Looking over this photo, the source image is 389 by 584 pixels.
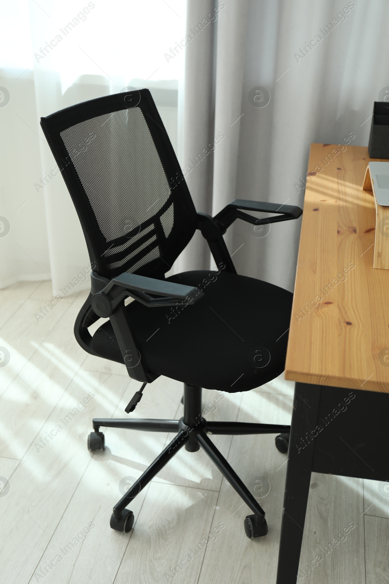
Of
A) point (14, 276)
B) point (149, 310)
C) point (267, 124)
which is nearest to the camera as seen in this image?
point (149, 310)

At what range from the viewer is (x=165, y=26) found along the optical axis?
2.05m

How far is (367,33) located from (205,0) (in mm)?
632

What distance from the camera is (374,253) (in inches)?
45.6

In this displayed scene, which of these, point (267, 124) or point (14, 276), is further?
point (14, 276)

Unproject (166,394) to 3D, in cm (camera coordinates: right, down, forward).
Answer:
(-11, 42, 198)

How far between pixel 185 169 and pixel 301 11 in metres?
0.74

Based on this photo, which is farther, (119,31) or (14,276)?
(14,276)

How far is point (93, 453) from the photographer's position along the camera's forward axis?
171cm

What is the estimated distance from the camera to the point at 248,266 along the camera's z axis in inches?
94.7

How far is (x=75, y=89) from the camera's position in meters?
2.25

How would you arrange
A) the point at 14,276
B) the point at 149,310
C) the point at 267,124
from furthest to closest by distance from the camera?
the point at 14,276 → the point at 267,124 → the point at 149,310

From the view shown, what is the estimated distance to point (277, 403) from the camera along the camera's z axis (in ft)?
6.41

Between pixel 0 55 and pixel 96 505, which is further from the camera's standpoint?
pixel 0 55

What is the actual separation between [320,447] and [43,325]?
5.65ft

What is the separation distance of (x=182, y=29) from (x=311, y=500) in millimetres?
1879

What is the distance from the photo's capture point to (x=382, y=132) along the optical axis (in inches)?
66.4

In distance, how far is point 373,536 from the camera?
4.77 feet

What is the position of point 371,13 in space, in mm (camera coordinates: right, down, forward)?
(665, -1046, 1823)

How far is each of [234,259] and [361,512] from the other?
4.15 feet

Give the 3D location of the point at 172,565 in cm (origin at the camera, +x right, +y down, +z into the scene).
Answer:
(-6, 77, 137)

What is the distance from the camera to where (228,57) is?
6.12 ft

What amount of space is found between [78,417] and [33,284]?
1104 mm
